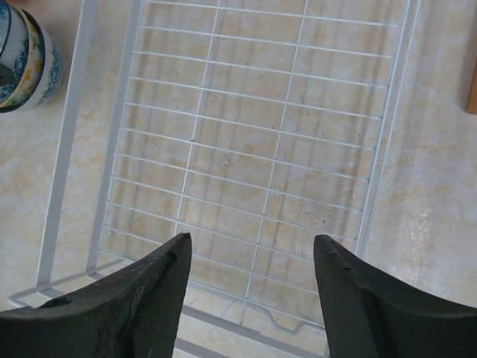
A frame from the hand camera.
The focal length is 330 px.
* **end effector to the bowl @ 14,43 axial (mm):** 238
* **L/R of the bowl @ 14,43 w.r.t. gripper:** left
* **the dish rack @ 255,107 forward offset from the fingertips along the tool axis (mm):** 211
